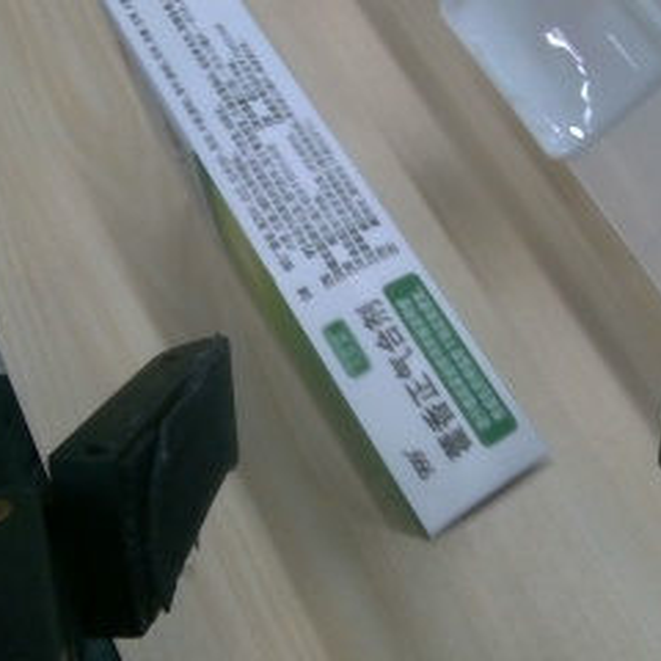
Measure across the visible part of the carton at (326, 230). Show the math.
Physical span ≈ 2.5 cm
Edge pixels: (268, 269), (374, 198)
Span in the image = √((374 − 268)² + (269 − 198)²) = 128 px
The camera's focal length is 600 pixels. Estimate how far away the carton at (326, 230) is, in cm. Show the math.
Depth = focal length × physical span / span in the image = 600 × 2.5 / 128 = 11.7 cm
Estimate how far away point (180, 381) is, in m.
0.083
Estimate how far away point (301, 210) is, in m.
0.117
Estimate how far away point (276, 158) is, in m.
0.120
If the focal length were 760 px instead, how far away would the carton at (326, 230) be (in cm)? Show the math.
Depth = focal length × physical span / span in the image = 760 × 2.5 / 128 = 14.8 cm
